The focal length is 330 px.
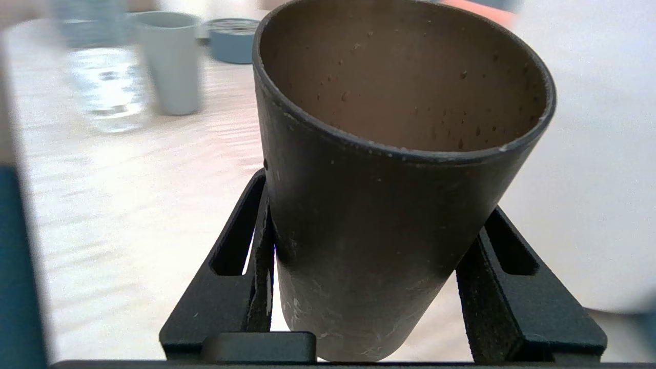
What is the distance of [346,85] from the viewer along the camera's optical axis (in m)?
0.15

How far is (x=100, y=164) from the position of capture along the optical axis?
0.36m

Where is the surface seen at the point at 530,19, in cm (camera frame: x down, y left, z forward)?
(-11.4, -13.6, 22.3)

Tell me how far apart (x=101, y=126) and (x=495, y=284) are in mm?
455

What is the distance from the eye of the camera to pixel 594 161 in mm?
208

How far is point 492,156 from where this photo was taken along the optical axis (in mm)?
73

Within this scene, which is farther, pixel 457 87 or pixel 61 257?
pixel 61 257

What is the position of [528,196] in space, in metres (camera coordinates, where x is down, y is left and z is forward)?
(0.006, -0.148, 0.246)

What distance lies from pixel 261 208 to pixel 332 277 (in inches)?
1.73

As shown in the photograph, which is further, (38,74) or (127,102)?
(38,74)

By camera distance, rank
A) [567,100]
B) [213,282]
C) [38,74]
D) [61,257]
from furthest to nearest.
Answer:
[38,74] → [61,257] → [567,100] → [213,282]

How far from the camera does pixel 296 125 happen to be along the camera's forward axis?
7.7cm

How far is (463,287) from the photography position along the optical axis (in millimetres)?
131

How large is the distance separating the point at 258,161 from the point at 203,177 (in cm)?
6.4

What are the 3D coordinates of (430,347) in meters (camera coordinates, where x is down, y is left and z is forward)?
(0.113, -0.072, 0.235)

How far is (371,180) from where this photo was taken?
0.08 m

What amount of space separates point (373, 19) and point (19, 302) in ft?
2.29

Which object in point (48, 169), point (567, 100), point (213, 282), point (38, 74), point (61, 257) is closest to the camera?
point (213, 282)

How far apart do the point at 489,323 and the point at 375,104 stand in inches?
4.01

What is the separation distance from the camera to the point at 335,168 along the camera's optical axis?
7.8 centimetres

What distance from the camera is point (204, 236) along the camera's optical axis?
294 millimetres

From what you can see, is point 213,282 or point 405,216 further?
point 213,282

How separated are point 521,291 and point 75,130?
0.48 metres
